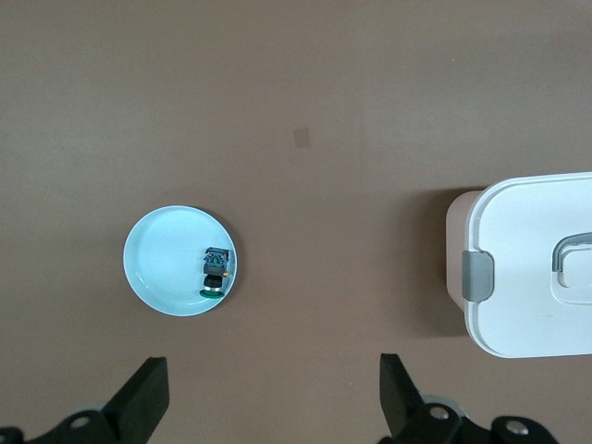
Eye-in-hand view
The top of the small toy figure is 3.1 cm above the table.
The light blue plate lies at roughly 59.8 cm from the camera.
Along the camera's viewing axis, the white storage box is 44.0 cm out.
